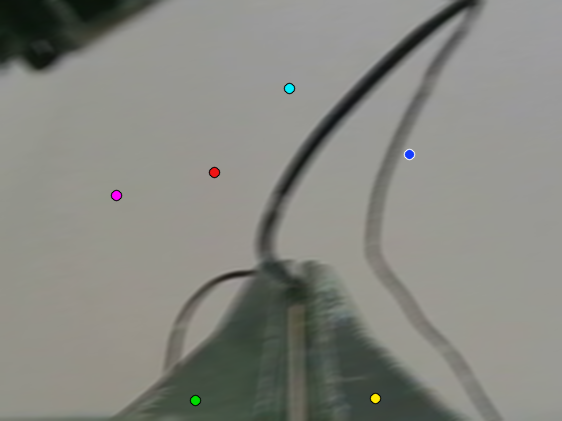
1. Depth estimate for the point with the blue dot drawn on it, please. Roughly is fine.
Roughly 659 millimeters
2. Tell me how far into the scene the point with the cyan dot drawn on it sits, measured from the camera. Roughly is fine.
Roughly 610 millimeters
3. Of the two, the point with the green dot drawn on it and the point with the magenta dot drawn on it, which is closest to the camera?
The point with the green dot drawn on it
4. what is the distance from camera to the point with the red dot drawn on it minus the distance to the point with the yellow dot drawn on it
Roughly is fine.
Roughly 526 millimeters
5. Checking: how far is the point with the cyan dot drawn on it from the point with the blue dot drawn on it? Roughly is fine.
Roughly 116 millimeters
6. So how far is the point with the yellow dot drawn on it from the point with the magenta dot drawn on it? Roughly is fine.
Roughly 524 millimeters
